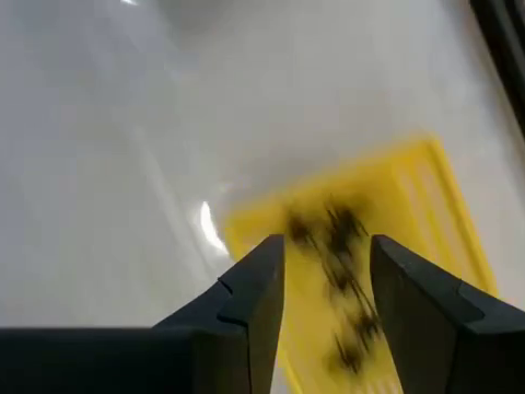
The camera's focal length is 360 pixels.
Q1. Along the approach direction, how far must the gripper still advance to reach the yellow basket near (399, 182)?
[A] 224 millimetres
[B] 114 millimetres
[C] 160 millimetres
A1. B

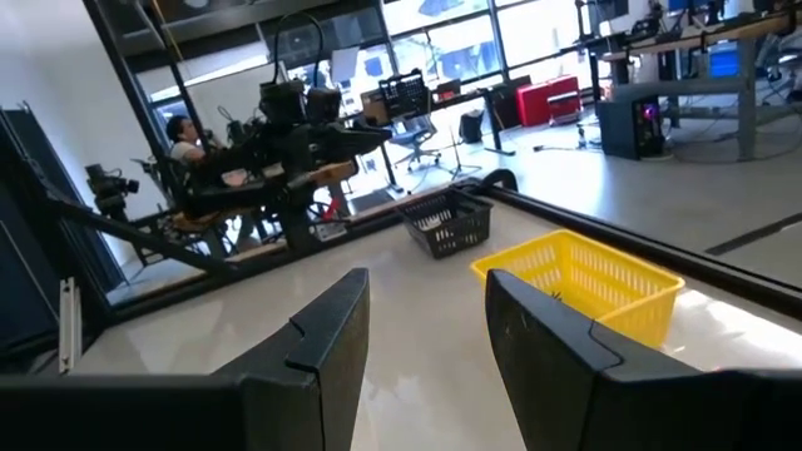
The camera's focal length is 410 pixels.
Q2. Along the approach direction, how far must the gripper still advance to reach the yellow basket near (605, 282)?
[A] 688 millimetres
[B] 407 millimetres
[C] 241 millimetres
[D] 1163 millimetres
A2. C

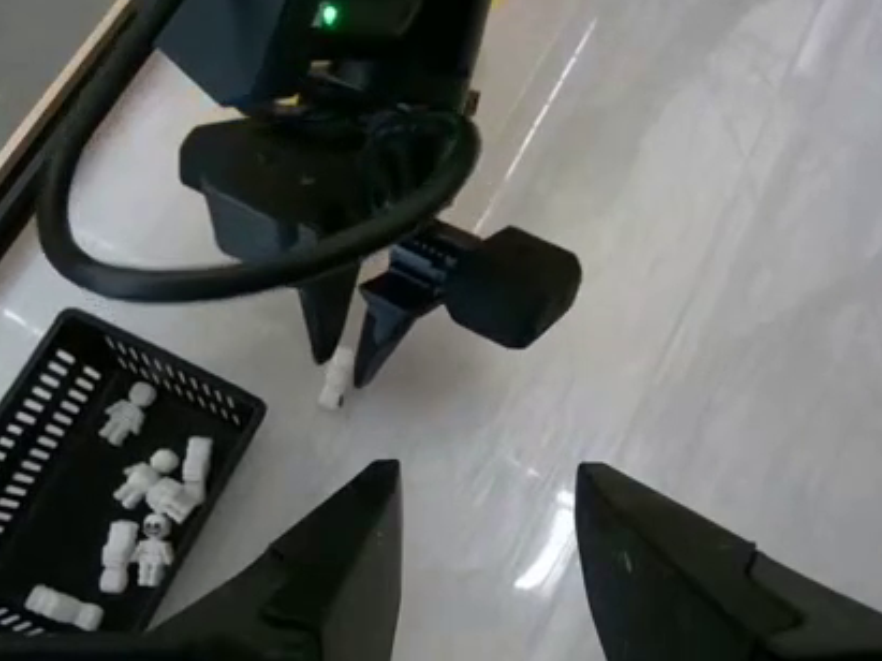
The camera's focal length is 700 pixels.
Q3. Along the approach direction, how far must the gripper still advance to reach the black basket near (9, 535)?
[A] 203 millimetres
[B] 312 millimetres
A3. A

